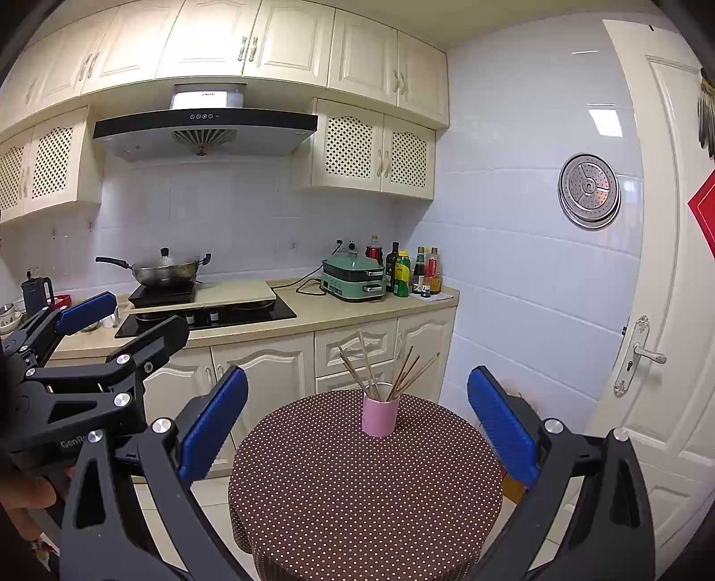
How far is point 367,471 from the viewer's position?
1.571ft

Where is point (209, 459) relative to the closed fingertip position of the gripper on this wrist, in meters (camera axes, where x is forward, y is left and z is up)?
(-0.054, 0.054, -0.023)

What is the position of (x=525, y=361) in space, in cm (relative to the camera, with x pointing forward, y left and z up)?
(108.4, -78.3, -32.0)

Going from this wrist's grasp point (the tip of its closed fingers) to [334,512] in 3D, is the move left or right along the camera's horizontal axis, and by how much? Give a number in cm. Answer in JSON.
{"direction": "left", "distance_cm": 4.0}

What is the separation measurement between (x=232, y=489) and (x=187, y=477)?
1.645 feet

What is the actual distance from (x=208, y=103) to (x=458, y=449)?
1414 millimetres

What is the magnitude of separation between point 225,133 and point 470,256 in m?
1.29

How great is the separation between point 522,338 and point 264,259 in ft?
4.51

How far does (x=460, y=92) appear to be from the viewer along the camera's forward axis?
117.7 centimetres

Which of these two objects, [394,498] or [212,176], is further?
[212,176]

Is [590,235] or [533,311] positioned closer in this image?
[590,235]

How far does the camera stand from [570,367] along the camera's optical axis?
2.870 feet

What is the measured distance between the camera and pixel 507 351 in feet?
3.85

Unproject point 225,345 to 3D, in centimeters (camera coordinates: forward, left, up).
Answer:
(89.5, 47.1, -18.8)

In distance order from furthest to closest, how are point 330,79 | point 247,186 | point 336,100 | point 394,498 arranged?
1. point 247,186
2. point 336,100
3. point 330,79
4. point 394,498

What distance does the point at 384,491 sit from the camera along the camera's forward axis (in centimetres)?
42.7

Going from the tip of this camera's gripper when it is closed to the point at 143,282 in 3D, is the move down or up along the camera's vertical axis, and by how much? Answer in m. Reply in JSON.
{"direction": "up", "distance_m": 0.079}

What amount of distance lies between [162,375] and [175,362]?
0.08 meters

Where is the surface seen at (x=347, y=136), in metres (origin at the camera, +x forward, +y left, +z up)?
(1.177, 0.044, 0.749)

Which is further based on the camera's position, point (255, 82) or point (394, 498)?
point (255, 82)

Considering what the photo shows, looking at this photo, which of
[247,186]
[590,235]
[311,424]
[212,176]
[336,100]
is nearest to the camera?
[311,424]

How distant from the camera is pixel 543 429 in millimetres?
69

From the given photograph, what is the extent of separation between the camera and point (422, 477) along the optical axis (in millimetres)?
459

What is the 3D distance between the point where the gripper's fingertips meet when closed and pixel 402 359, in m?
1.27

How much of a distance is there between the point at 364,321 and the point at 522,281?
0.74 meters

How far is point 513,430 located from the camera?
78 millimetres

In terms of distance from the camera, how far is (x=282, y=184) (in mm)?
1386
